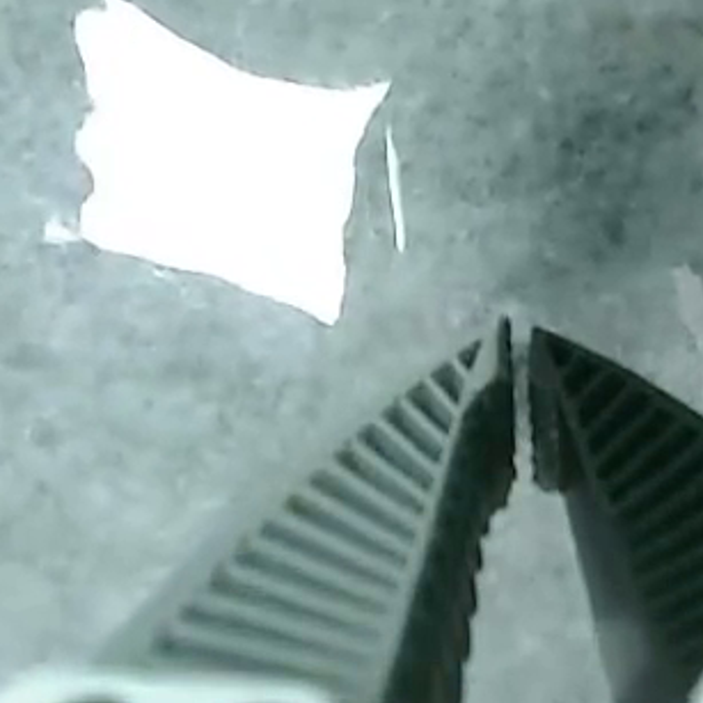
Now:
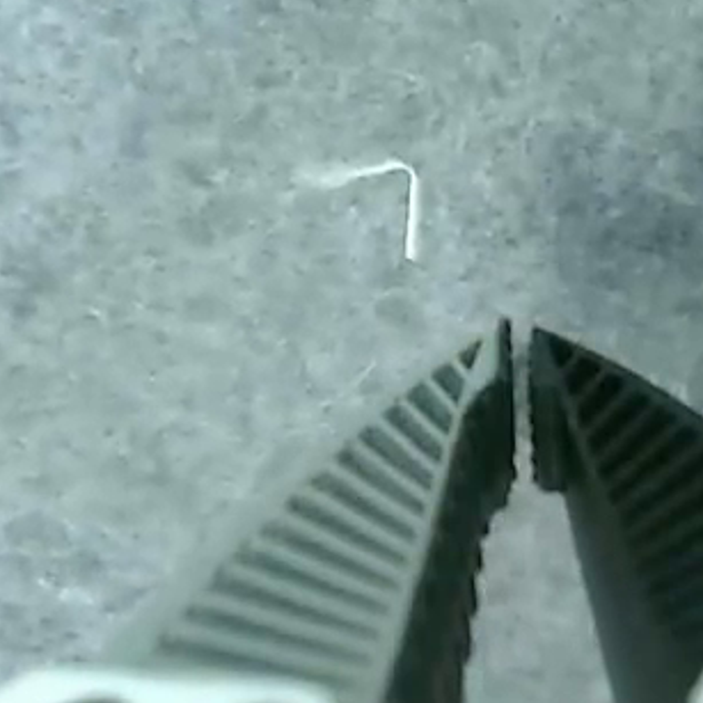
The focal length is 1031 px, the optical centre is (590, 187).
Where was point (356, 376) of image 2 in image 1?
[33, 427]
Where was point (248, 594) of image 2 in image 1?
on the gripper
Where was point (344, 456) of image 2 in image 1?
on the gripper
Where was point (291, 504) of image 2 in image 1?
on the gripper
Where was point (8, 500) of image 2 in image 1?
out of view
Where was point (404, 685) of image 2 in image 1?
on the gripper
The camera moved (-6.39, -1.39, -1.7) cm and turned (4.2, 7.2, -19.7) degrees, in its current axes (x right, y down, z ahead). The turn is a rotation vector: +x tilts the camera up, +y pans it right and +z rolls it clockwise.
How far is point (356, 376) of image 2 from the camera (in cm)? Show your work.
Same point in image 1: (33, 427)
Lens distortion: small
Without the rotation = (33, 427) rotated by (-4.2, -7.2, 19.7) degrees = (-224, 283)
Shift in x = -224 - 356 = -580 px
Pixels from centre = -224 - 590 = -814 px
Depth = (focal length * move right - pixels from centre * move ahead) / shift = (1031 * (-6.39) - (-814) * (-1.7)) / (-580) = (-6588.09 - 1383.8) / (-580) = -7971.89 / (-580) = 13.7 cm
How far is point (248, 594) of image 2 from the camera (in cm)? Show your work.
Same point in image 1: it moves with the camera, so can't triangulate
Depth by eye ≈ 8.4 cm
